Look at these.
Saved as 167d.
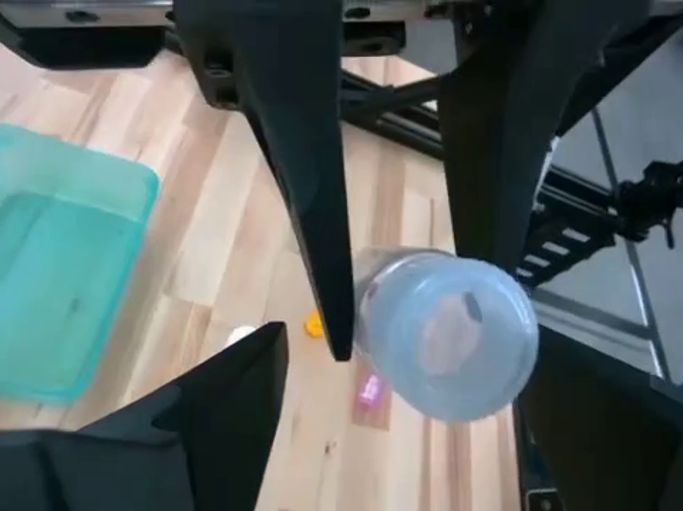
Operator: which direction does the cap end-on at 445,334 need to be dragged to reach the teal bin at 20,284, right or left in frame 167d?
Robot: Left
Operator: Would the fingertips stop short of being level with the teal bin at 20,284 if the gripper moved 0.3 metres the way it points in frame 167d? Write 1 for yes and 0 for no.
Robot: 0
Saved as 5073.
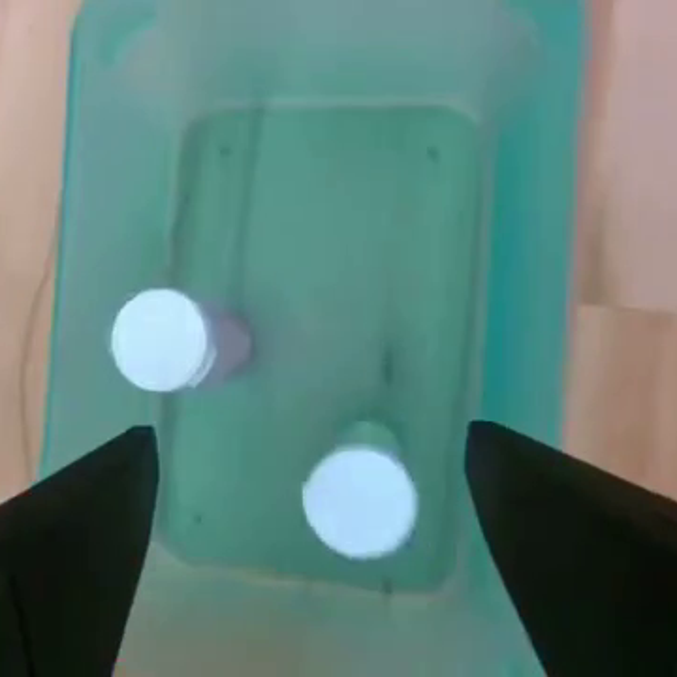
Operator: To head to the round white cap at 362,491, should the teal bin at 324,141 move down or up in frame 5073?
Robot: Down
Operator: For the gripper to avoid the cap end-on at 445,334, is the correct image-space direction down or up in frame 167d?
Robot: Down
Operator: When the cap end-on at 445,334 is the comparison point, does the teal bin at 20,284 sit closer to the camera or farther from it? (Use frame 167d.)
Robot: Farther
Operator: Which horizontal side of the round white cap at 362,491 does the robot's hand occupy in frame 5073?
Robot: Left
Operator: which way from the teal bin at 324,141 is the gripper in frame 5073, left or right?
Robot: Left
